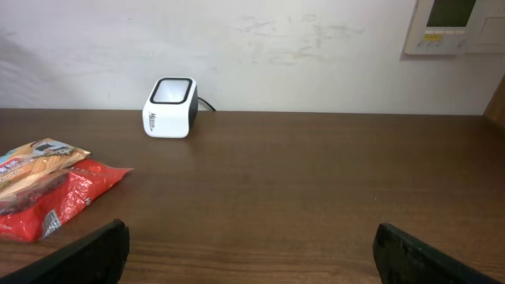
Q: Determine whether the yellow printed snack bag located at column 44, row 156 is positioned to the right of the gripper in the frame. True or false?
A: false
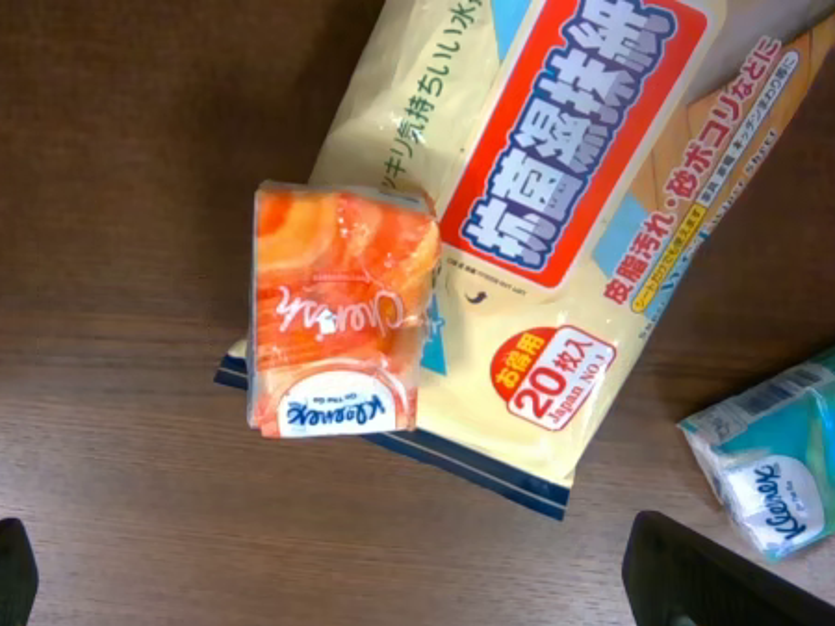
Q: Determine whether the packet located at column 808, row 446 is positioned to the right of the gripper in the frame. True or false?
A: true
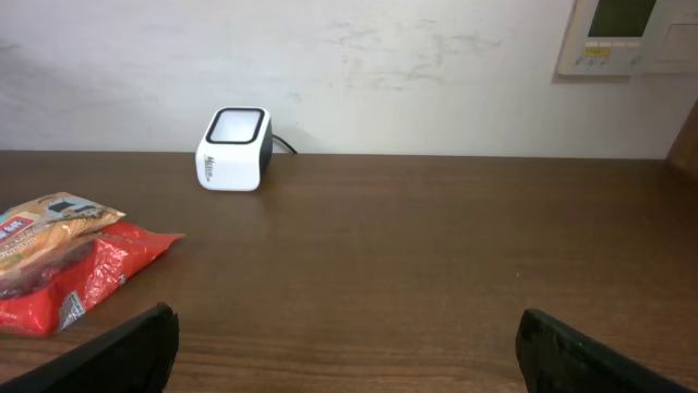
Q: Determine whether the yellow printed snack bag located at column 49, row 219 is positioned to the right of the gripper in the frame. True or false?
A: false
